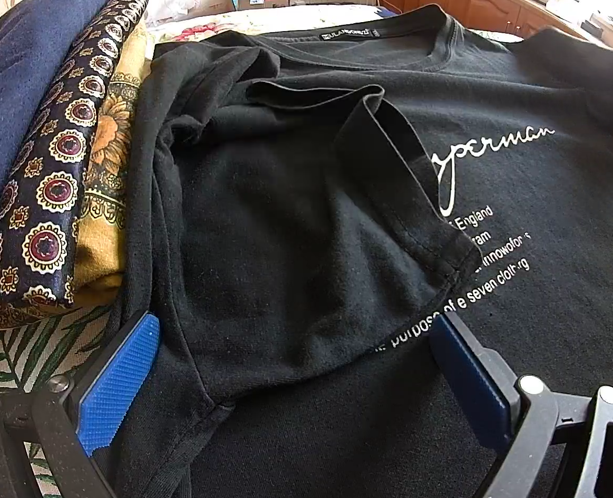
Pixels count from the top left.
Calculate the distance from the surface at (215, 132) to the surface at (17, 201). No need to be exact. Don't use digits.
ten centimetres
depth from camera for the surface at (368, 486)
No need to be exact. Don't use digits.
eight centimetres
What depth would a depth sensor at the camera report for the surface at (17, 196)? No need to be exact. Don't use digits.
seven centimetres
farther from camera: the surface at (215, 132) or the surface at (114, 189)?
the surface at (215, 132)
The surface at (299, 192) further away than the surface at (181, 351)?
yes
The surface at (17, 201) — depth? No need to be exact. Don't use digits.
seven centimetres
